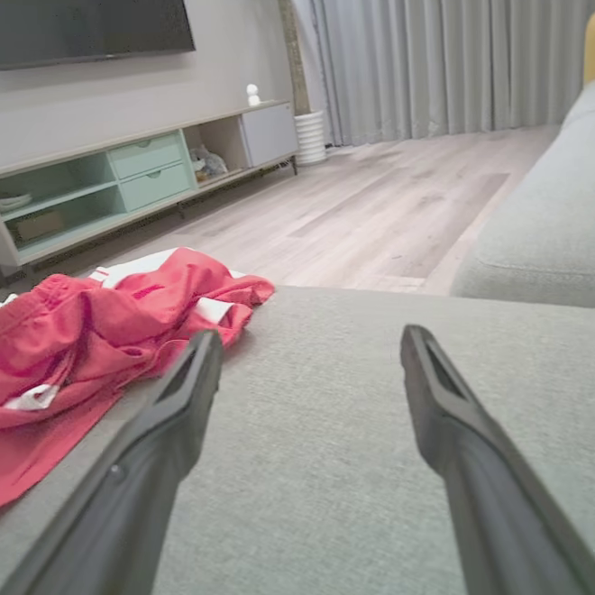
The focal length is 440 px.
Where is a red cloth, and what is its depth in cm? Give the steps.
Location: (82, 336)
Edges: (16, 299), (101, 416)
Span in the image = √((101 − 16)² + (416 − 299)²) = 145 px
Real span ≈ 10.4 cm
Distance = focal length × real span ÷ span in the image = 440 × 10.4 ÷ 145 = 31.6 cm
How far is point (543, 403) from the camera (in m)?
0.241
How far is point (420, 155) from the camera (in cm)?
290.9
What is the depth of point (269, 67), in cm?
326.5
